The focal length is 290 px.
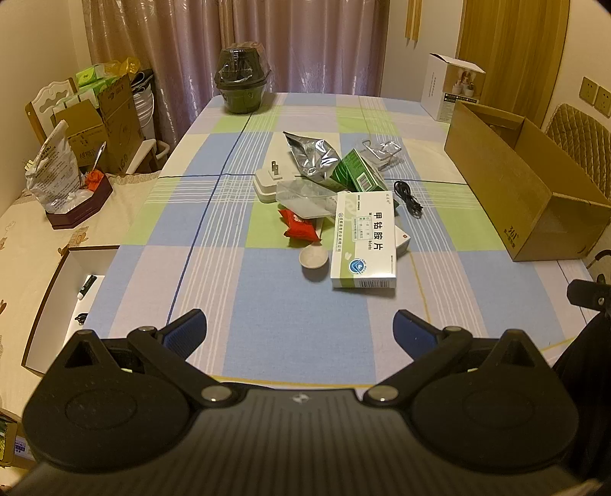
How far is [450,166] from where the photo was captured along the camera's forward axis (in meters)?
0.527

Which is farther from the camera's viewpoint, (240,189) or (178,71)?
(178,71)

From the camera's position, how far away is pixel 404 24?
0.977m

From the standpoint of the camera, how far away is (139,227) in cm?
39.6

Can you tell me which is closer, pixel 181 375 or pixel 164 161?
pixel 181 375

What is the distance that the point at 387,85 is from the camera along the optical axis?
1.372 meters

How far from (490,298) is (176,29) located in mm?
1836

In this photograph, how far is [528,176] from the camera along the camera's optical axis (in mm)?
298

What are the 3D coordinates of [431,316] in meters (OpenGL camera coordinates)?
(0.151, -0.084, -0.296)

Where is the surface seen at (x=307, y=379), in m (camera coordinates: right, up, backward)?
(0.007, -0.131, -0.252)

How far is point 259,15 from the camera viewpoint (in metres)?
1.195

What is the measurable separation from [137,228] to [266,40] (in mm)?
1454

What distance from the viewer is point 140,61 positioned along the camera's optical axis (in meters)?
1.282

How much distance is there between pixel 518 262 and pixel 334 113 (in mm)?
559

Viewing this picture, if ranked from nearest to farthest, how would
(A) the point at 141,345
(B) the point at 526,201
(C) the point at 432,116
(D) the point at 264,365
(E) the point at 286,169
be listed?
1. (A) the point at 141,345
2. (D) the point at 264,365
3. (B) the point at 526,201
4. (E) the point at 286,169
5. (C) the point at 432,116

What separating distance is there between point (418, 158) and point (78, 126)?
1.240 metres

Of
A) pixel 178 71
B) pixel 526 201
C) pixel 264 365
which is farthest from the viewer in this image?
pixel 178 71

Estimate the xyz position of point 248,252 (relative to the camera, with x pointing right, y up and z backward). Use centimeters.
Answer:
(-6.7, -1.3, -36.3)

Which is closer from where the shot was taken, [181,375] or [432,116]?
[181,375]

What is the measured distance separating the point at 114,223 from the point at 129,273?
24.24 inches

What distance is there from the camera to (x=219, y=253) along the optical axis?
363 mm

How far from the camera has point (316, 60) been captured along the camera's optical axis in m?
1.423

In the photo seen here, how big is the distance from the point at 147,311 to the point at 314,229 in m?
0.234
